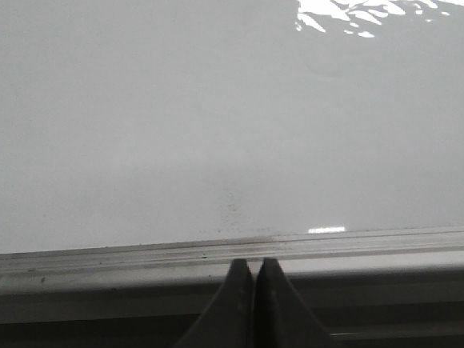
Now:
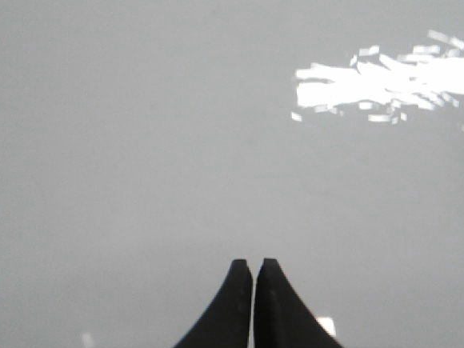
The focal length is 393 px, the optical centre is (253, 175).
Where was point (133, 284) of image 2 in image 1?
[124, 176]
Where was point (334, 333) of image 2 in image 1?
[342, 215]
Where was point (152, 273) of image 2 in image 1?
[144, 163]
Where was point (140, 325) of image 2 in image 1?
[136, 216]
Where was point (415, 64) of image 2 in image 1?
out of view
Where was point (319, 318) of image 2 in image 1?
[326, 200]
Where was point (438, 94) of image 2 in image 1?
out of view
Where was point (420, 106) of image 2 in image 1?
out of view
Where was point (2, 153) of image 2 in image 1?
out of view
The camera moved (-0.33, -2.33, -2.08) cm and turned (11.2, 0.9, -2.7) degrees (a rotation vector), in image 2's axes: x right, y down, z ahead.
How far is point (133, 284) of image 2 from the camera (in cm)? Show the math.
Same point in image 1: (124, 176)
Lens distortion: small
Corrected for the turn = (124, 176) rotated by (-11.2, -0.9, 2.7) degrees = (113, 248)
Shift in y = 248 - 284 = -36 px
Pixels from centre = 248 - 175 = 73 px
Depth = (focal length × move down - pixels from centre × move ahead) / shift = (393 × (-2.33) - 73 × (-2.08)) / (-36) = (-915.69 - (-151.84)) / (-36) = -763.85 / (-36) = 21.2 cm
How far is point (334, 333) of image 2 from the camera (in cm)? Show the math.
Same point in image 1: (342, 215)
Lens distortion: small
Corrected for the turn = (342, 215) rotated by (-11.2, -0.9, 2.7) degrees = (335, 299)
Shift in y = 299 - 333 = -34 px
Pixels from centre = 299 - 175 = 124 px
Depth = (focal length × move down - pixels from centre × move ahead) / shift = (393 × (-2.33) - 124 × (-2.08)) / (-34) = (-915.69 - (-257.92)) / (-34) = -657.77 / (-34) = 19.3 cm
